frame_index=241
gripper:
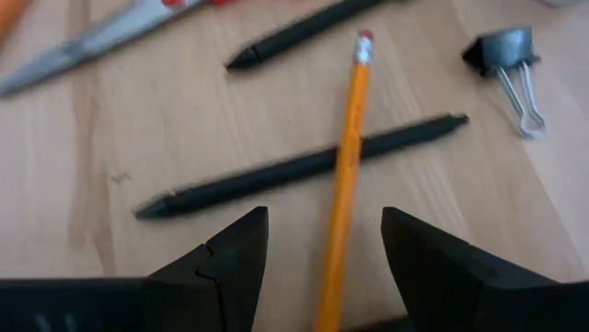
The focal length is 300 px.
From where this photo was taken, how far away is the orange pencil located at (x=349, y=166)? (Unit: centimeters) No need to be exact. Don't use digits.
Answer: Twelve centimetres.
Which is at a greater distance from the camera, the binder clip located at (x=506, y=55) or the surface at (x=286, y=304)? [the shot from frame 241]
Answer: The binder clip located at (x=506, y=55).
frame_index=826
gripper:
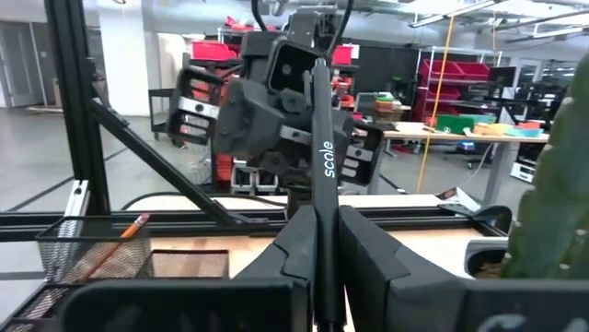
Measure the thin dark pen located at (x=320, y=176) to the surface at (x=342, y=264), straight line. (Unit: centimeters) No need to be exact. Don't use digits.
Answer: Three centimetres.
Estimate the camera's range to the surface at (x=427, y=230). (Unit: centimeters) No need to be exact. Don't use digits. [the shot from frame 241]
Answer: Eight centimetres.
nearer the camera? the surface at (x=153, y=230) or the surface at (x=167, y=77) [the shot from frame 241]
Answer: The surface at (x=153, y=230).
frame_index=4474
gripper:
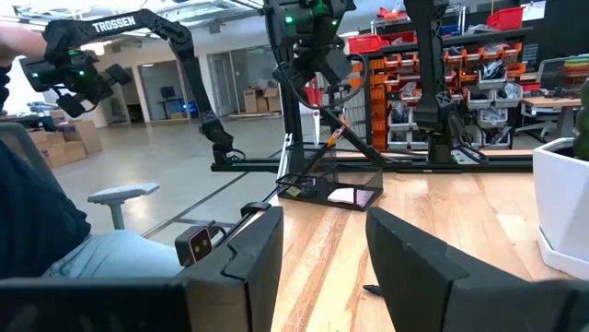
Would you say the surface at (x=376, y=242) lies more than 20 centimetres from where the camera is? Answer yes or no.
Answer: No.
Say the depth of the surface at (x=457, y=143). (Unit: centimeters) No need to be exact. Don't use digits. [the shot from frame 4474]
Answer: Seventy-one centimetres.
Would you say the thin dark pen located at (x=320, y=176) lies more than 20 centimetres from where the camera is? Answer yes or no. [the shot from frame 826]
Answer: No.
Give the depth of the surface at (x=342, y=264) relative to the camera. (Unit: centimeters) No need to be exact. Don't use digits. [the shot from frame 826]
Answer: Nine centimetres.
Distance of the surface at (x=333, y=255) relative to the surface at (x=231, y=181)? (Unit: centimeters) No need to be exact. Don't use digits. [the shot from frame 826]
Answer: Two hundred twenty-one centimetres.
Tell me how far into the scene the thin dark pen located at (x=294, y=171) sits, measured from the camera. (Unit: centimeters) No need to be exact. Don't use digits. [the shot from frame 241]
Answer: Twelve centimetres.
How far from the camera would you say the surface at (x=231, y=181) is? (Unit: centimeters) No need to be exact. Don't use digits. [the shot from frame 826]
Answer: Two hundred twenty-four centimetres.
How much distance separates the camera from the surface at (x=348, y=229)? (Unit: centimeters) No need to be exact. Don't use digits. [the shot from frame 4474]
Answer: Forty-nine centimetres.
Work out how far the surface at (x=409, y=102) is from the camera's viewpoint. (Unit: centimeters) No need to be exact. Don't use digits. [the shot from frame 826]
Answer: Four hundred sixty-five centimetres.
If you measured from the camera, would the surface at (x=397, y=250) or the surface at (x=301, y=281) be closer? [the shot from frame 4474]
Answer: The surface at (x=397, y=250).
